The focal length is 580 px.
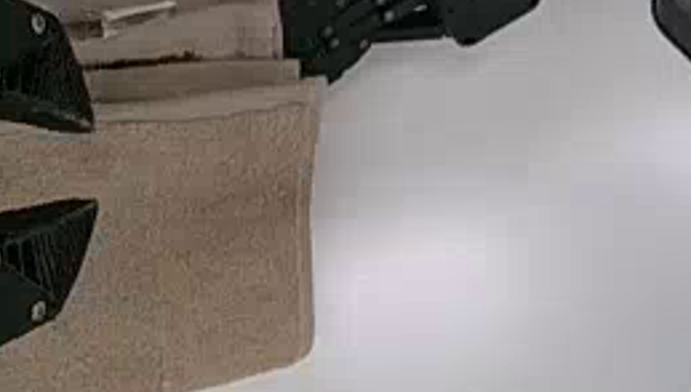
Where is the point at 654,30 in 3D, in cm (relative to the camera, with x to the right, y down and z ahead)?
(23.3, -12.6, 45.4)

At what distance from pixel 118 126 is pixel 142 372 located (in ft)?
0.418

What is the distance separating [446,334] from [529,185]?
0.415 ft

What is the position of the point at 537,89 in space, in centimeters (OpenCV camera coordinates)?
(13.2, -7.5, 41.2)

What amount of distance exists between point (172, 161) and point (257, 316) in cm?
10.0

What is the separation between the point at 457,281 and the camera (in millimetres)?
434

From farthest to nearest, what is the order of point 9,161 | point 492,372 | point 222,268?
point 492,372 → point 222,268 → point 9,161

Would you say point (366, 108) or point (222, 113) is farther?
point (366, 108)

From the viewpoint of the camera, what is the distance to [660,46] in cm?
46.2

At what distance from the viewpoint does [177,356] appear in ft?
0.960

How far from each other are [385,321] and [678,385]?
1.362 feet

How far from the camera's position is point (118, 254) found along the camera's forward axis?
0.262 meters

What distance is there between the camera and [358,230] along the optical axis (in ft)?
1.227

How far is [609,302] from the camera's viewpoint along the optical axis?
538 millimetres

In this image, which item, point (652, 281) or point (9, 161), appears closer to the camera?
point (9, 161)

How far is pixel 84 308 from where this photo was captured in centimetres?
26.2

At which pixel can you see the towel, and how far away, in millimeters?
(185, 246), 278 millimeters

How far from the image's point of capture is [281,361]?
323 mm
